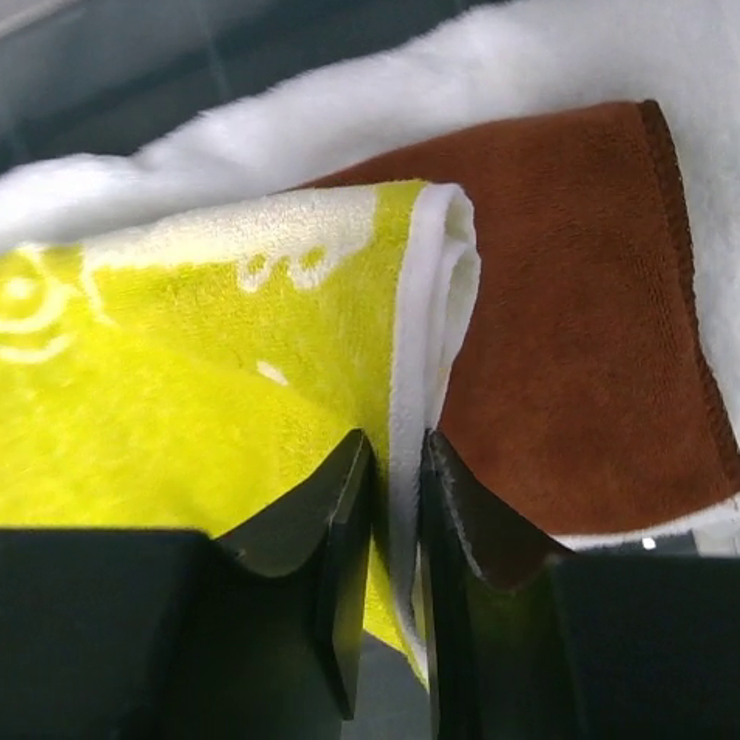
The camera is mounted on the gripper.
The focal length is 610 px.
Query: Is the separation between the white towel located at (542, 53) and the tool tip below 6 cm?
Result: Nope
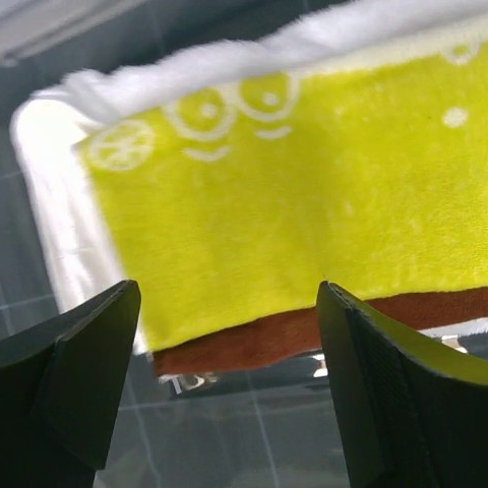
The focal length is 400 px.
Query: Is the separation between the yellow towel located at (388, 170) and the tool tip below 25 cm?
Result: Yep
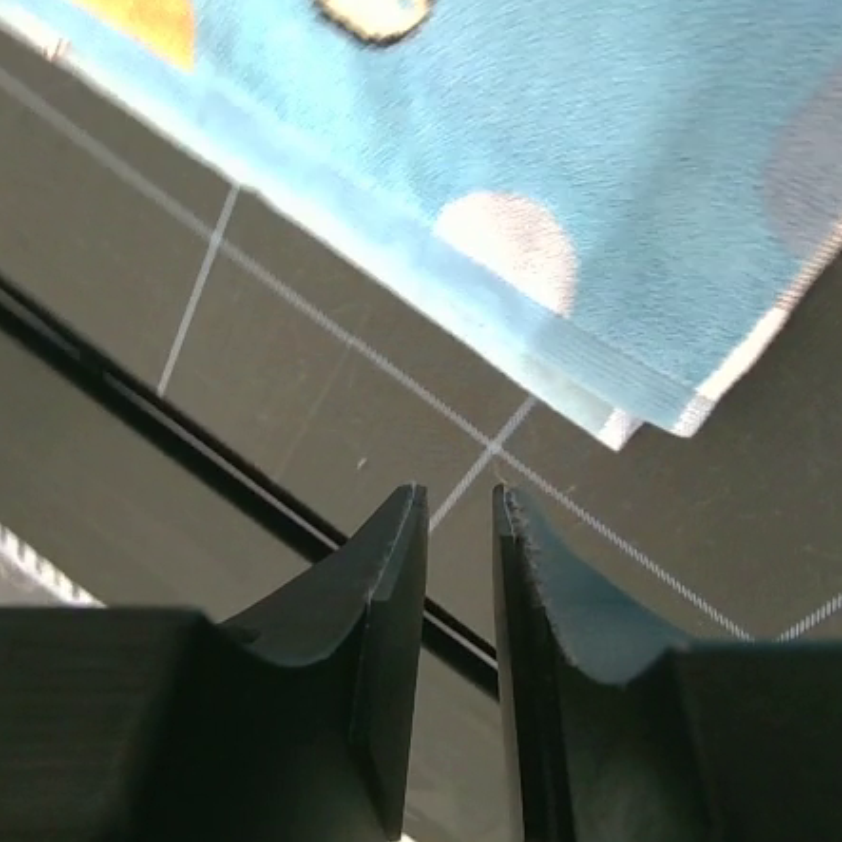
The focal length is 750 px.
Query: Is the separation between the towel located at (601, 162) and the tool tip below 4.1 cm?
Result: Nope
